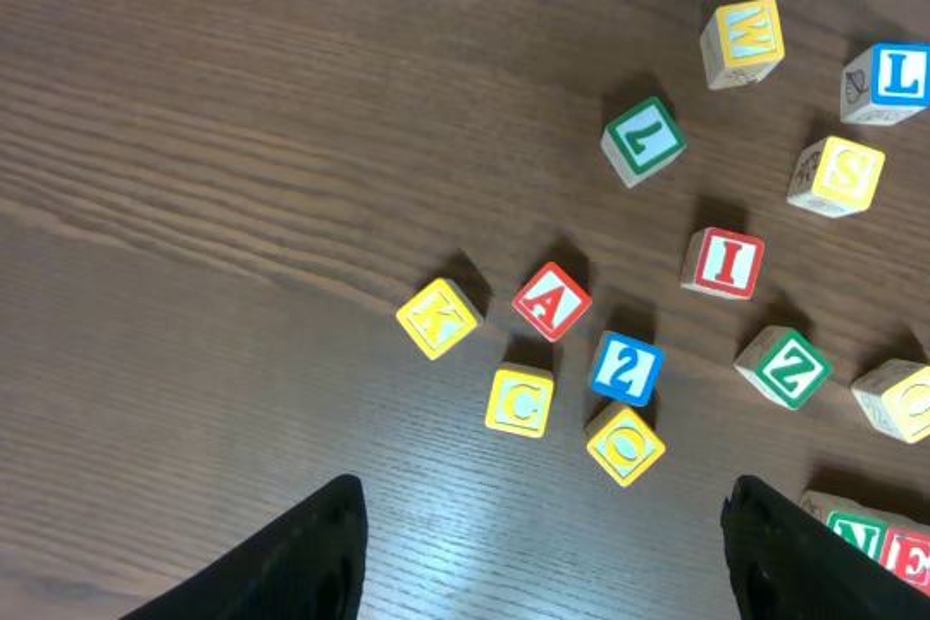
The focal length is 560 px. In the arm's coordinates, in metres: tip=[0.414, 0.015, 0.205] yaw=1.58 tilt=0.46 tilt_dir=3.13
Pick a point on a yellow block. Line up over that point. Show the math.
Yellow block: pixel (520, 402)
Spot straight below the gripper: (535, 381)
Offset right in the image ≈ -0.006 m
Offset up in the image ≈ -0.010 m
Image right, in the arm's axes = (cos(yaw), sin(yaw)) = (cos(1.58), sin(1.58)) = (-0.009, 1.000)
Image up, in the arm's axes = (-sin(yaw), cos(yaw)) = (-1.000, -0.009)
Move = offset right × image right + offset up × image up = -0.006 × (-0.009, 1.000) + (-0.010) × (-1.000, -0.009) = (0.010, -0.006) m
Target = tip + move = (0.414, 0.015) + (0.010, -0.006) = (0.424, 0.009) m
Length of the move = √(0.010² + (-0.006)²) = 0.012 m
Lined up already (within 0.02 m)? 0.012 < 0.02, so yes
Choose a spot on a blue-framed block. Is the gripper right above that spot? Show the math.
Blue-framed block: pixel (615, 388)
Spot straight below the gripper: (535, 381)
Offset right in the image ≈ 0.040 m
Offset up in the image ≈ -0.003 m
Image right, in the arm's axes = (cos(yaw), sin(yaw)) = (cos(1.58), sin(1.58)) = (-0.009, 1.000)
Image up, in the arm's axes = (-sin(yaw), cos(yaw)) = (-1.000, -0.009)
Move = offset right × image right + offset up × image up = 0.040 × (-0.009, 1.000) + (-0.003) × (-1.000, -0.009) = (0.003, 0.040) m
Target = tip + move = (0.414, 0.015) + (0.003, 0.040) = (0.417, 0.055) m
Length of the move = √(0.003² + 0.040²) = 0.040 m
Lined up (within 0.02 m)? 0.040 ≥ 0.02, so no
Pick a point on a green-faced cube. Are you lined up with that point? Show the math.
Green-faced cube: pixel (643, 143)
Spot straight below the gripper: (535, 381)
Offset right in the image ≈ 0.053 m
Offset up in the image ≈ 0.117 m
Image right, in the arm's axes = (cos(yaw), sin(yaw)) = (cos(1.58), sin(1.58)) = (-0.009, 1.000)
Image up, in the arm's axes = (-sin(yaw), cos(yaw)) = (-1.000, -0.009)
Move = offset right × image right + offset up × image up = 0.053 × (-0.009, 1.000) + 0.117 × (-1.000, -0.009) = (-0.117, 0.052) m
Target = tip + move = (0.414, 0.015) + (-0.117, 0.052) = (0.297, 0.067) m
Length of the move = √((-0.117)² + 0.052²) = 0.128 m
Lined up (within 0.02 m)? 0.128 ≥ 0.02, so no
